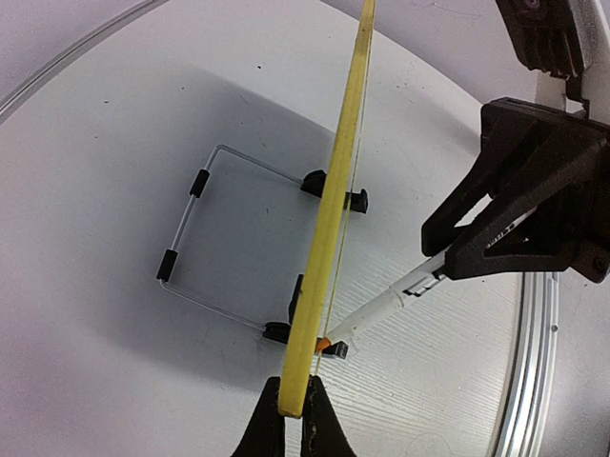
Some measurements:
Question: Am I right that point column 376, row 220 is closer to the camera than point column 562, row 179, or not? True or false?
Answer: False

Question: Can you tell me which is farther away, point column 254, row 402 or point column 397, row 70?
Answer: Point column 397, row 70

Question: Report the depth value at point column 56, row 87. Roughly is fine.
Answer: 31 cm

